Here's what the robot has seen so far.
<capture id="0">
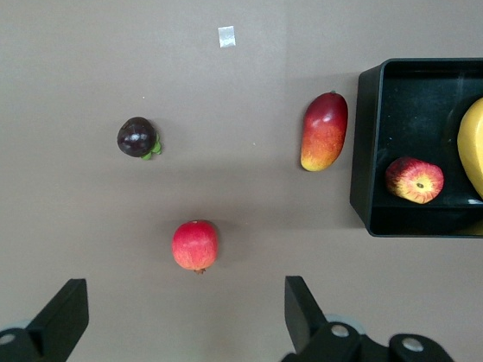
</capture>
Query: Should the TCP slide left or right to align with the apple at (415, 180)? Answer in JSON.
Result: {"result": "right"}
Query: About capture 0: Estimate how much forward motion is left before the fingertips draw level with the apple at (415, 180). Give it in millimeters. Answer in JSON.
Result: {"result_mm": 323}
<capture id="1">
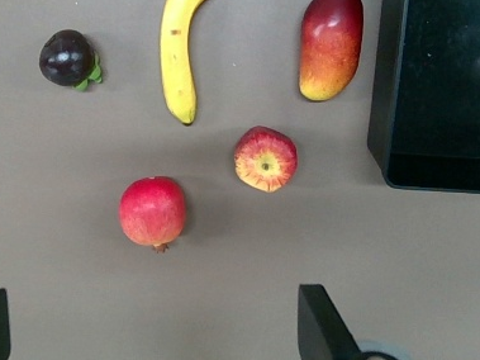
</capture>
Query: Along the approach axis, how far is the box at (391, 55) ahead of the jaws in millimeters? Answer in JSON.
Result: {"result_mm": 323}
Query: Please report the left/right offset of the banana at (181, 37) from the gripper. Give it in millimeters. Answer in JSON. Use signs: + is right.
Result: {"right_mm": 3}
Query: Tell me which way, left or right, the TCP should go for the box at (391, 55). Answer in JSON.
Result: {"result": "right"}
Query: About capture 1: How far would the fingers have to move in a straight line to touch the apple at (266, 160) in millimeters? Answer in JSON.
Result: {"result_mm": 365}
